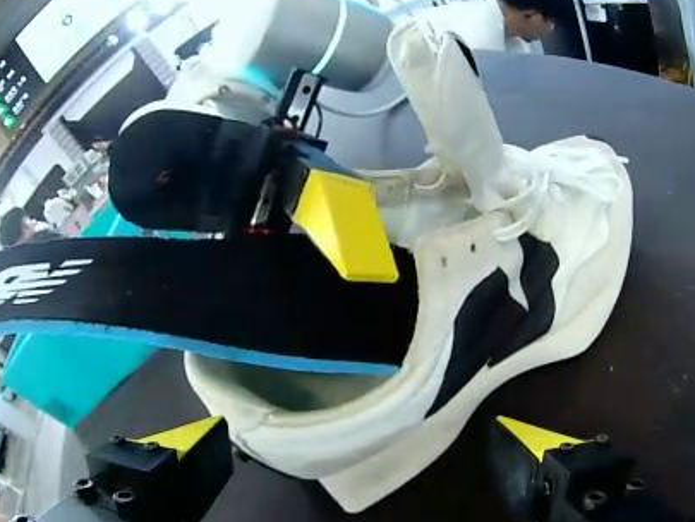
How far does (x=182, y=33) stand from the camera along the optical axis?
4.698 m

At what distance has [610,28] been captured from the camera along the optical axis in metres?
1.248

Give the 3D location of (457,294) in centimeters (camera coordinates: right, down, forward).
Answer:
(4.0, 1.2, 12.9)

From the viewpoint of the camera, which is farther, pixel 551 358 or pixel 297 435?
pixel 551 358

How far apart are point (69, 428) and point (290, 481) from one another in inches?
17.72

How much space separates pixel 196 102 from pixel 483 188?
0.207m

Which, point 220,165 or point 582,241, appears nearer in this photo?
point 582,241

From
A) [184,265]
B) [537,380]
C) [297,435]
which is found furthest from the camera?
[537,380]

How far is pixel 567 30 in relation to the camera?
134.2cm

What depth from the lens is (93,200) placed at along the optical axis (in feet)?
8.608

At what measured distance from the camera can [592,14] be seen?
4.159 feet

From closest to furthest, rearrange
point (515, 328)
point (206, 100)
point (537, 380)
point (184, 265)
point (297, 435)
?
point (184, 265) < point (297, 435) < point (515, 328) < point (537, 380) < point (206, 100)

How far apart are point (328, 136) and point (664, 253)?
0.523 m

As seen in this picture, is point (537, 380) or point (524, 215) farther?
point (537, 380)

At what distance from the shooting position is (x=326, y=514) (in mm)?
174

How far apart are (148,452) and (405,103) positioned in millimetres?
568

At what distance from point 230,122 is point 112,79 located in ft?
21.842

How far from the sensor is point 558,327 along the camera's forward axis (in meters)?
0.154

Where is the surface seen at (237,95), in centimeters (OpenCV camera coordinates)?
(-8.0, -12.1, 23.7)

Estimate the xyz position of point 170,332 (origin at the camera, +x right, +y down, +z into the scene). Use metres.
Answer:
(-0.046, 0.018, 0.085)

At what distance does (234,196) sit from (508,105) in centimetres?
36.9

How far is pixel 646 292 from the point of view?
165 mm

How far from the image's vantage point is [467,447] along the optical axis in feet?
0.547
